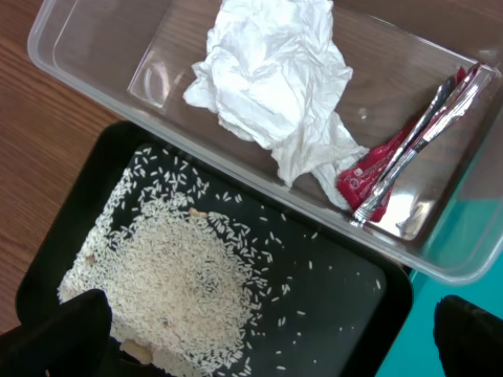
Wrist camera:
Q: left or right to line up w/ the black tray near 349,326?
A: right
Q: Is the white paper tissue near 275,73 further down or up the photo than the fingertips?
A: up
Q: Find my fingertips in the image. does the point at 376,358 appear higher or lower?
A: lower
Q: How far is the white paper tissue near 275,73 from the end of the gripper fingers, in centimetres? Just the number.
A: 21.2
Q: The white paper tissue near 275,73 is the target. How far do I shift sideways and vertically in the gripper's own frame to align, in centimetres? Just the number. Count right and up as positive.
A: (0.1, 3.6)
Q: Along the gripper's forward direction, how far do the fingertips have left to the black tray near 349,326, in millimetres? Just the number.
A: 128
